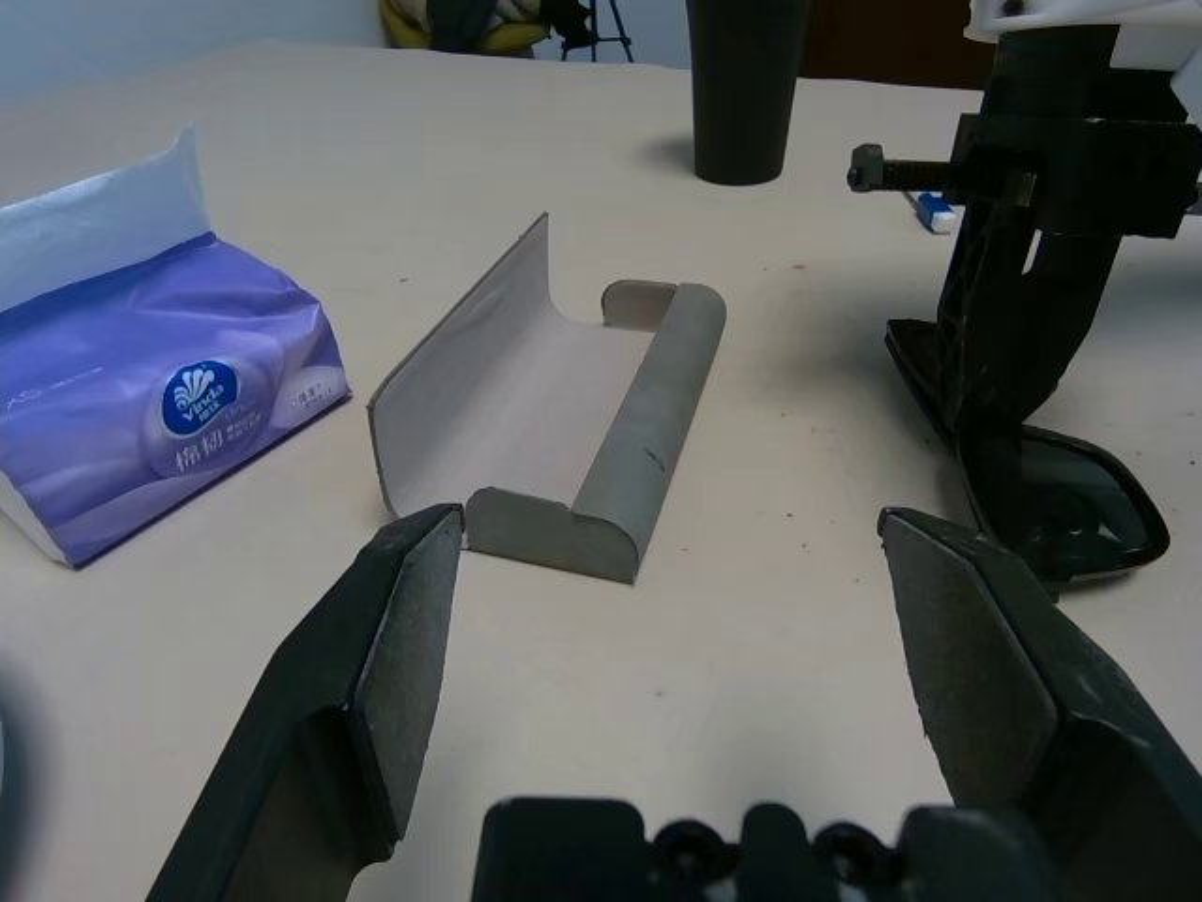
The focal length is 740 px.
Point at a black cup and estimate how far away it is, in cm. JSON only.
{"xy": [744, 42], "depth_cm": 43.0}
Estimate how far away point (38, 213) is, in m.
0.221
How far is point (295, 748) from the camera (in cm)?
7.1
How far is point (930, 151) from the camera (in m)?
0.525
